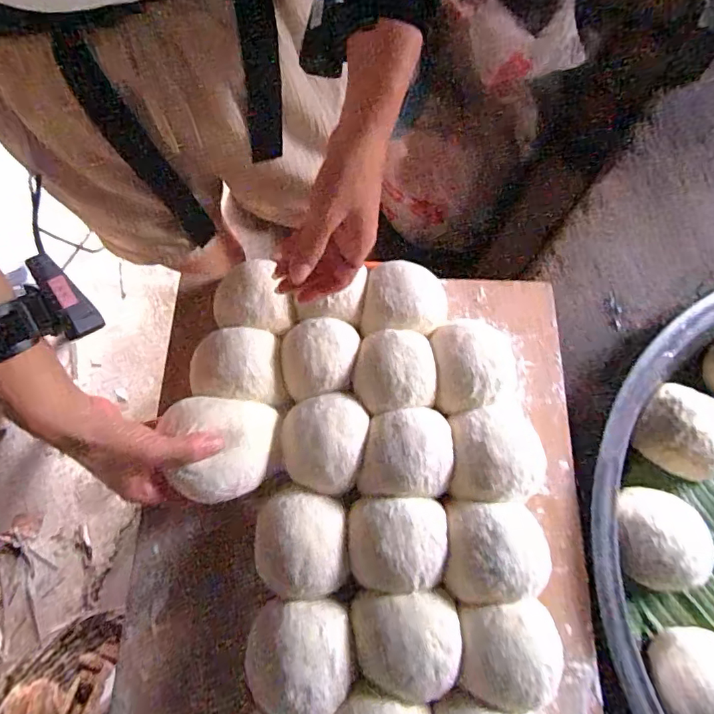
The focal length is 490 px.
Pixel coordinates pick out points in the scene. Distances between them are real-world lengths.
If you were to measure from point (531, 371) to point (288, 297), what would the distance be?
26.3cm

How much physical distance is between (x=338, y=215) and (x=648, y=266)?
0.424m

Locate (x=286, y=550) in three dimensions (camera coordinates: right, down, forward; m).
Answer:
(-0.060, 0.159, 0.423)

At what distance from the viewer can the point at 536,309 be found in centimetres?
54.7

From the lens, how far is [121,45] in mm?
351

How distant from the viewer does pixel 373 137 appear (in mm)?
342

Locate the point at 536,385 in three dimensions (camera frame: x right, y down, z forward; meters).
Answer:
(0.184, 0.027, 0.524)

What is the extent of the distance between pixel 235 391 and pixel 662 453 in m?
0.469

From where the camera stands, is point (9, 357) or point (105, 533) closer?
point (9, 357)

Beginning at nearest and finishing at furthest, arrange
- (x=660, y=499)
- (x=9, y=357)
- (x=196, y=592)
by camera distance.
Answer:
(x=9, y=357) → (x=196, y=592) → (x=660, y=499)

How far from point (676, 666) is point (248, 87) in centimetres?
65.0

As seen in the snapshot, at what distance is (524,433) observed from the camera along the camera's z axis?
18.36 inches

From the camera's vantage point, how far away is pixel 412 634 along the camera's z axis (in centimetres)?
40.6

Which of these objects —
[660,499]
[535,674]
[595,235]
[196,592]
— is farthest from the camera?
[595,235]

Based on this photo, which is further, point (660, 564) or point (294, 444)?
point (660, 564)

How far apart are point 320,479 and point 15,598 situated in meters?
1.046

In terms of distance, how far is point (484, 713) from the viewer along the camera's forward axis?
40.3 centimetres

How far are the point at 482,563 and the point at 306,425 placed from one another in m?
0.180

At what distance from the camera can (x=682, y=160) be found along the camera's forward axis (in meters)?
0.624

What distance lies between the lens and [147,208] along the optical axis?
53.0cm

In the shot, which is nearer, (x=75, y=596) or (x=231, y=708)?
(x=231, y=708)

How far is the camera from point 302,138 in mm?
493

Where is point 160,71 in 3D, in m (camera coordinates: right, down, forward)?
(-0.159, -0.231, 0.374)
